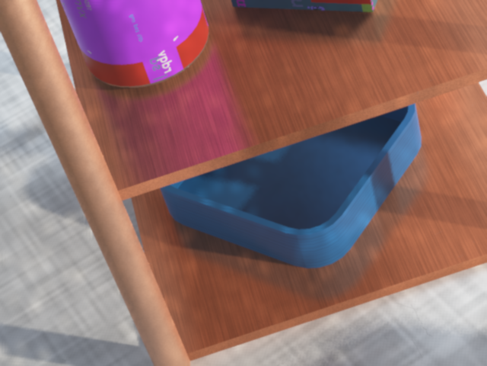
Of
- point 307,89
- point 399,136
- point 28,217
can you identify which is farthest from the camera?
point 28,217

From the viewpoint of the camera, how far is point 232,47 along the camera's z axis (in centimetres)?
75.3

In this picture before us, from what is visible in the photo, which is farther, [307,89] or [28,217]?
[28,217]

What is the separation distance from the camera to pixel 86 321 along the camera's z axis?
2.761ft

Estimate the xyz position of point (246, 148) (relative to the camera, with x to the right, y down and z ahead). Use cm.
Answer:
(0.2, -1.8, 69.4)

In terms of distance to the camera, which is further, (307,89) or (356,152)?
(356,152)

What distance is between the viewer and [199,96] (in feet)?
2.396

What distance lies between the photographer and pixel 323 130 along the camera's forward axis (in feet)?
2.289

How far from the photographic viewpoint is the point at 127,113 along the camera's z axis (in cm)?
73.4

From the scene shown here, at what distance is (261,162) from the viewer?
0.890m

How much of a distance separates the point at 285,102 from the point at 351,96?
36 mm

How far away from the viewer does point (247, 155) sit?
0.697 m

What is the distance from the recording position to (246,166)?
2.920 feet

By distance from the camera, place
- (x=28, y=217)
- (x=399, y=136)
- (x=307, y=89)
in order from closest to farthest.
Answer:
(x=307, y=89)
(x=399, y=136)
(x=28, y=217)

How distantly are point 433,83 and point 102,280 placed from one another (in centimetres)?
28.0

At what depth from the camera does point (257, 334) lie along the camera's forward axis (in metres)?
0.798

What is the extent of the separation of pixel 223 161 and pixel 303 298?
0.144 meters

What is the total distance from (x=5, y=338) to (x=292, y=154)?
0.738 ft

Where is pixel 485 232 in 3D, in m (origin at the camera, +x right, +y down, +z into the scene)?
(0.148, 0.031, 0.808)

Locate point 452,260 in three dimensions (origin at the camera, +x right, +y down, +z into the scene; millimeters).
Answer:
(127, 47, 799)

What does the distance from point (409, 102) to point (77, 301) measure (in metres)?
0.278

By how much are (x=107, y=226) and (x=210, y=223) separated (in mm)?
161

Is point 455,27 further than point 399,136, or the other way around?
point 399,136
